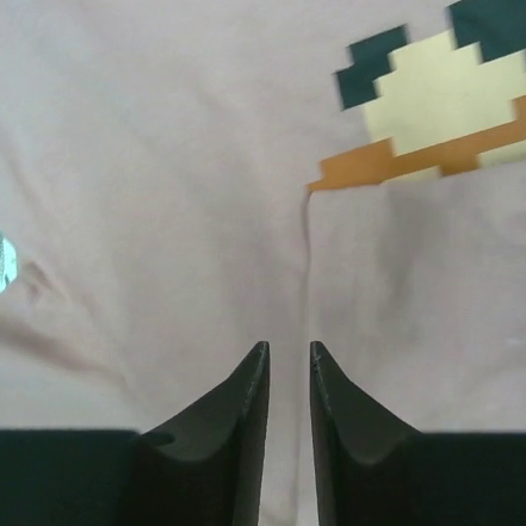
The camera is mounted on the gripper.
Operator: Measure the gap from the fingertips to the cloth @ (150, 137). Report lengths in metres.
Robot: About 0.104 metres
